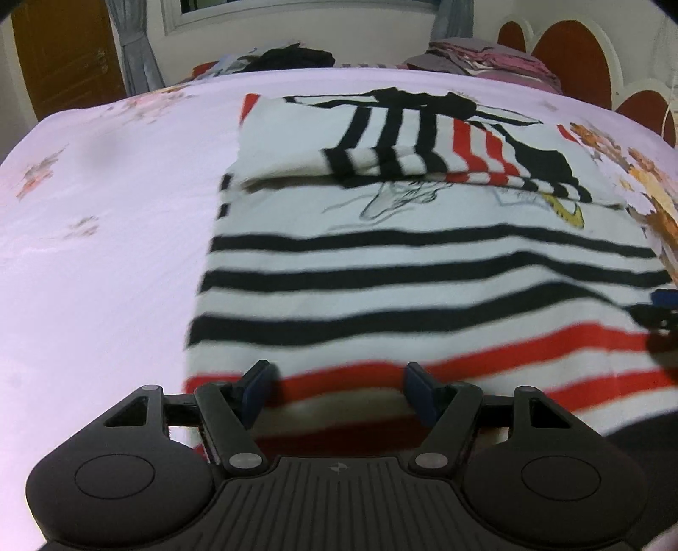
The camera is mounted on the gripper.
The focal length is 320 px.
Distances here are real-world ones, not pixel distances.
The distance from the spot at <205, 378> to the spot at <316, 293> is 7.8 cm.
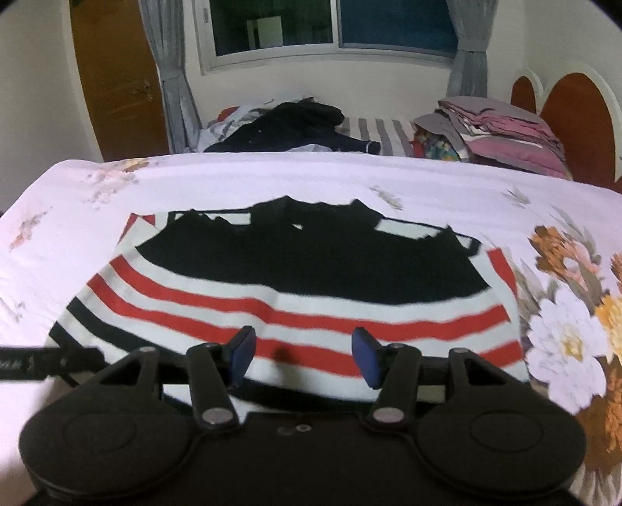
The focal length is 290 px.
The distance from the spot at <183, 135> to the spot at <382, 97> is 131.0 cm.
